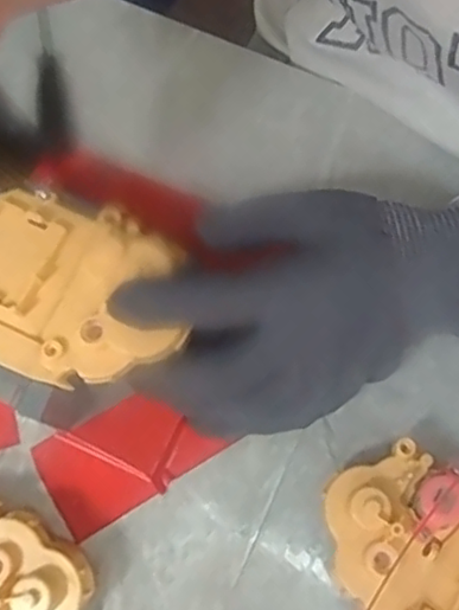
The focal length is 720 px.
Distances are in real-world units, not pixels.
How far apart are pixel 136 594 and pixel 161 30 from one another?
0.282 meters

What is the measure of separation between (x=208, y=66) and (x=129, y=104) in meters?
0.047

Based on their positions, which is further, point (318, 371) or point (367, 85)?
point (367, 85)

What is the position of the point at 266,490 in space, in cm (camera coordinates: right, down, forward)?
(1.7, 8.2, 32.5)

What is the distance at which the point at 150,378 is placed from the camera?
30.1 centimetres

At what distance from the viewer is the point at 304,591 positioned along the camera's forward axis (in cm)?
31.3

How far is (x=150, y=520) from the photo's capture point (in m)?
0.324

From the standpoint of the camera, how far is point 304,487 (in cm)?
32.4

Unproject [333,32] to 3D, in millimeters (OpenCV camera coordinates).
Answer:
(57, -150, 381)

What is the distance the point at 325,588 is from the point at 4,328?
0.171 m

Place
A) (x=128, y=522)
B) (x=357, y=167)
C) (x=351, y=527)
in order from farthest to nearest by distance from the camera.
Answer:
1. (x=357, y=167)
2. (x=128, y=522)
3. (x=351, y=527)

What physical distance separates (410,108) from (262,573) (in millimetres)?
234

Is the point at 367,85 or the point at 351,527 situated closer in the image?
the point at 351,527

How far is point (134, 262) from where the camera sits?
0.953 feet

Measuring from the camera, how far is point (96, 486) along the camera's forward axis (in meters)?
0.330

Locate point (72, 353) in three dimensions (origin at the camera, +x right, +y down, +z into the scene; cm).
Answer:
(-6.1, 1.9, 28.9)

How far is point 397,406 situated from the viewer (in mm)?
327

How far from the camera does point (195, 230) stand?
306mm

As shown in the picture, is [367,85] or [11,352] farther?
[367,85]

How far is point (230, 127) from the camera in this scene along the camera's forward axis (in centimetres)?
37.7

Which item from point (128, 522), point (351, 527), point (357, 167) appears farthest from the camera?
point (357, 167)

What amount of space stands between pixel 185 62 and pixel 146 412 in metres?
0.190

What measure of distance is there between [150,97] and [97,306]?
14.7 cm
